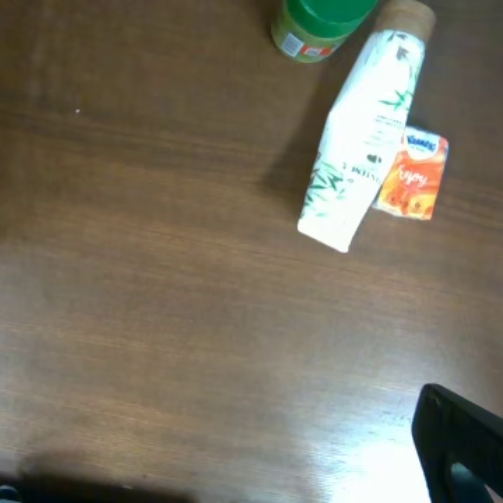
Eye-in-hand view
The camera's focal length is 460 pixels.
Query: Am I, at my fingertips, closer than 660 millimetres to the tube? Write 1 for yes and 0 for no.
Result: 1
